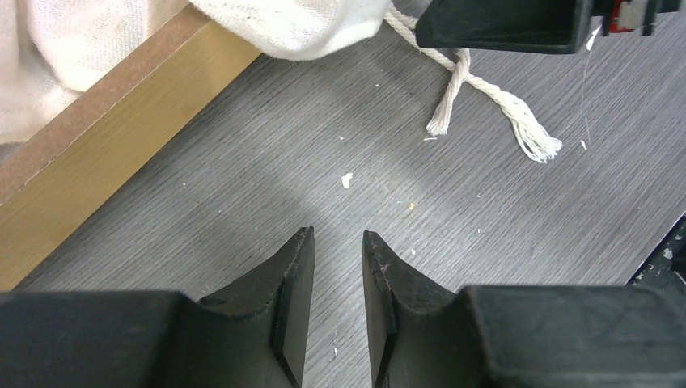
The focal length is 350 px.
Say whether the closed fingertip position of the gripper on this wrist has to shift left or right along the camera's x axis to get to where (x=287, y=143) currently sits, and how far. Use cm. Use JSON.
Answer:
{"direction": "left", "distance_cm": 3.2}

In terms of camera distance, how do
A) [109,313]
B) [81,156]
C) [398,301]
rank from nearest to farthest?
[109,313]
[398,301]
[81,156]

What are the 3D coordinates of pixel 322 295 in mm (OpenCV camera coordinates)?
(-12, 60, 212)

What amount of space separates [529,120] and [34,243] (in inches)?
11.71

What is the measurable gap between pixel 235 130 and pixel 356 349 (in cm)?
15.3

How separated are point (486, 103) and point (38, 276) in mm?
294

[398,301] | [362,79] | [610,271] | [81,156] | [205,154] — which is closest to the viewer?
[398,301]

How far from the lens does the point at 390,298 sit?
7.7 centimetres

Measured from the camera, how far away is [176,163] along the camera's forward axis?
0.20 meters

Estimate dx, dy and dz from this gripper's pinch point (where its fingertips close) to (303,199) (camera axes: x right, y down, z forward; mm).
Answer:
(-22, -16, 67)

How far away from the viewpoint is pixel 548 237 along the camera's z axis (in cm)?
24.7

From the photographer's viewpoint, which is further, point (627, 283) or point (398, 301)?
point (627, 283)

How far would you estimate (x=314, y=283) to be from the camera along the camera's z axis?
0.21 m

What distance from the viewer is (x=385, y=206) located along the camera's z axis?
22.6cm

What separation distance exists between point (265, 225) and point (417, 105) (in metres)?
0.13

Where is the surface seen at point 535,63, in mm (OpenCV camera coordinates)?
(145, -100, 261)

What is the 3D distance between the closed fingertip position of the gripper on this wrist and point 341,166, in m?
0.08

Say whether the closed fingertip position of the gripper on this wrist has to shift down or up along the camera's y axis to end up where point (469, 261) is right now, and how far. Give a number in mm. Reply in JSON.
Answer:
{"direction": "down", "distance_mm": 26}

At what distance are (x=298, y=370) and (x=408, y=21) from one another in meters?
0.23

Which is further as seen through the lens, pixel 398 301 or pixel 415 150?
pixel 415 150

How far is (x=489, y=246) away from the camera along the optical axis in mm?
237

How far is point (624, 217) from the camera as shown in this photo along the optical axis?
10.29 inches

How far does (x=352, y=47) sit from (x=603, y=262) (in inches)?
9.35

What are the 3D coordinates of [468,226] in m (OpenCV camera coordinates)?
(0.085, 0.021, 0.236)

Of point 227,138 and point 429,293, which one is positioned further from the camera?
point 227,138

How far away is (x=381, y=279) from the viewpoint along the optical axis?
9.0 cm

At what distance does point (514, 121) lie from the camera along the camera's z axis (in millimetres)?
252
